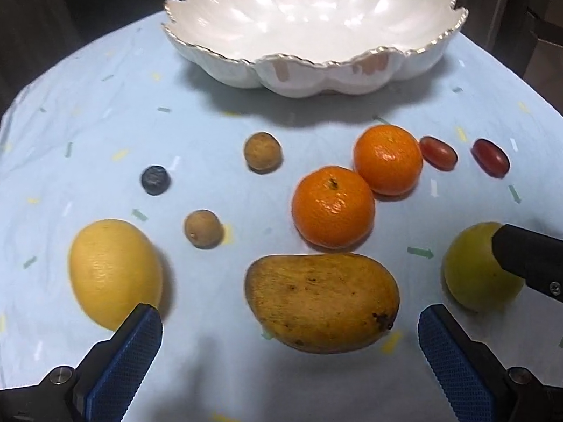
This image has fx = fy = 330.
To get the lemon sharp after focusing on the blueberry, would the focus have to move farther out?
Options: no | yes
no
If this image were projected onto a thin translucent screen, which side of the blueberry would the mango seem to be on, right or left, to someone standing beside the projector?
Options: right | left
right
If you average the pixel positions of the mango and the lemon, is the result to the left or right of the lemon?
Options: right | left
right
If pixel rows were numbered from the bottom of the photo upward, which of the mango or the blueberry would sit on a lower-numbered row?
Options: the blueberry | the mango
the mango
When painting this scene from back to front, would the blueberry be painted after the mango?
Options: no | yes
no
Sorting detections by x descending, would the lemon come after or before an object sitting exactly at the image centre?
Options: after | before
after
